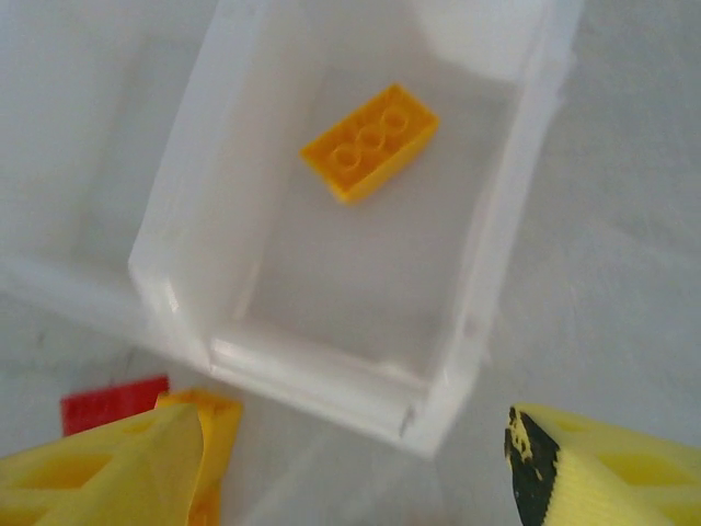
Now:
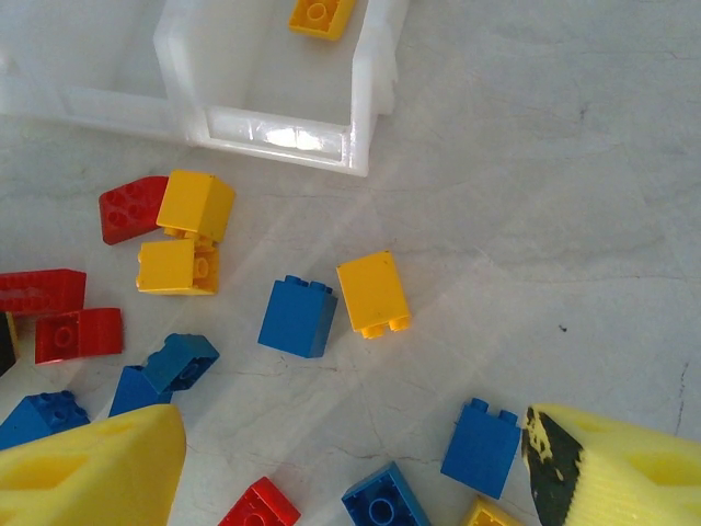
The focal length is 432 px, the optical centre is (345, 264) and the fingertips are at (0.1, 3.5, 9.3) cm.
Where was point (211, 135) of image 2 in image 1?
[211, 361]
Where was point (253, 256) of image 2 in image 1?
[266, 501]
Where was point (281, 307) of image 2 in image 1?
out of view
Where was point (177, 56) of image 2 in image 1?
[164, 293]
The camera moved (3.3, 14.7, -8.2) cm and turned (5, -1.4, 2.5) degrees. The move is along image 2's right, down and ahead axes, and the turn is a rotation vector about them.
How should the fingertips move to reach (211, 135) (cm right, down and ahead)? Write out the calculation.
In image 1: (211, 361)
Lens distortion: small
Corrected for the turn = (211, 361) rotated by (-5, 1.4, -2.5) degrees = (225, 406)
Shift in y = 406 - 135 = 271 px
Pixels from centre = 406 - 264 = 142 px
Depth = (focal length × move down - pixels from centre × move ahead) / shift = (432 × 14.7 - 142 × (-8.2)) / 271 = (6350.4 - (-1164.4)) / 271 = 7514.8 / 271 = 27.7 cm
Right of the camera = (x - centre x) × depth / focal length = (211 - 345) × 27.7 / 432 = -8.6 cm
Down from the camera = (y - centre y) × depth / focal length = (135 - 264) × 27.7 / 432 = -8.3 cm
From the fingertips = (right, down, depth) - fingertips = (-8.6, -8.3, 27.7) - (0.1, 3.5, 9.3) = (-8.7, -11.8, 18.4) cm
Between the fingers? no
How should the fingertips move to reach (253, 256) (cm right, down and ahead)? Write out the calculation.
In image 1: (266, 501)
Lens distortion: small
Corrected for the turn = (266, 501) rotated by (-5, 1.4, -2.5) degrees = (285, 555)
Shift in y = 555 - 256 = 299 px
Pixels from centre = 555 - 264 = 291 px
Depth = (focal length × move down - pixels from centre × move ahead) / shift = (432 × 14.7 - 291 × (-8.2)) / 299 = (6350.4 - (-2386.2)) / 299 = 8736.6 / 299 = 29.2 cm
Right of the camera = (x - centre x) × depth / focal length = (253 - 345) × 29.2 / 432 = -6.2 cm
Down from the camera = (y - centre y) × depth / focal length = (256 - 264) × 29.2 / 432 = -0.5 cm
From the fingertips = (right, down, depth) - fingertips = (-6.2, -0.5, 29.2) - (0.1, 3.5, 9.3) = (-6.3, -4.0, 19.9) cm
Between the fingers? no
